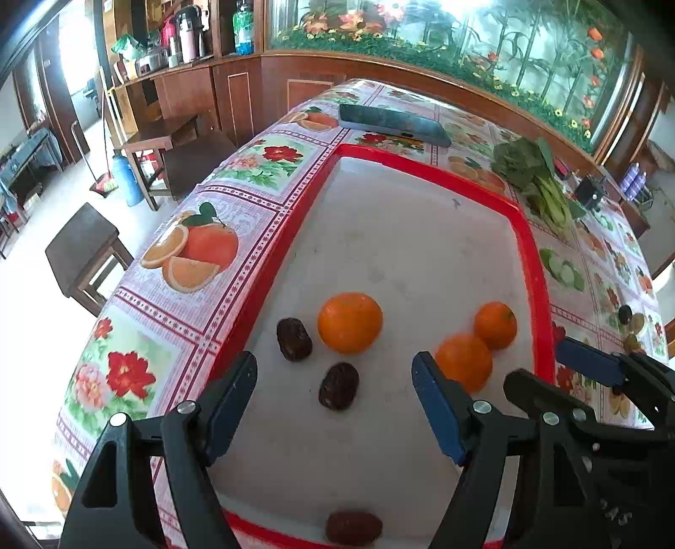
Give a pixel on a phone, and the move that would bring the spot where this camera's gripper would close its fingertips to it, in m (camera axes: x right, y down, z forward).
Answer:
(392, 123), offset (0.083, -0.265, 0.180)

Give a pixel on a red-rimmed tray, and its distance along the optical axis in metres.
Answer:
(534, 254), 0.182 metres

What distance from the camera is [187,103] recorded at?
936 mm

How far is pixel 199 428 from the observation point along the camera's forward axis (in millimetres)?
64

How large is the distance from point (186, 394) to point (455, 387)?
0.143 m

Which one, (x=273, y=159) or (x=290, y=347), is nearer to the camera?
(x=290, y=347)

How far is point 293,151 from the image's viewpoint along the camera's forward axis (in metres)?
0.253

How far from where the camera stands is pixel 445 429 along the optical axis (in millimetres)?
72

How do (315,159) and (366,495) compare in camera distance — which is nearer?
(366,495)

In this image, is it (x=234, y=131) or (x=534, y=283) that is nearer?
(x=534, y=283)

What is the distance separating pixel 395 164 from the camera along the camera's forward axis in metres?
0.228

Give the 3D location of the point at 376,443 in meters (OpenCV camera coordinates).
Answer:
(0.024, 0.088, 0.125)

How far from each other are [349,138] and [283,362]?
273 mm

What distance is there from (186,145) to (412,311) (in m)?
1.028

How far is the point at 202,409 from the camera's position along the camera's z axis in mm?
71

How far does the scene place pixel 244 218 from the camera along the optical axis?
0.642 ft

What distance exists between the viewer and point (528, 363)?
0.491ft

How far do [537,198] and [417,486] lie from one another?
34.7cm

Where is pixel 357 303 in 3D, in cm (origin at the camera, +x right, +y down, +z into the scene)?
(1.2, 0.9, 13.8)

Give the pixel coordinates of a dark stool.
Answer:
(85, 249)
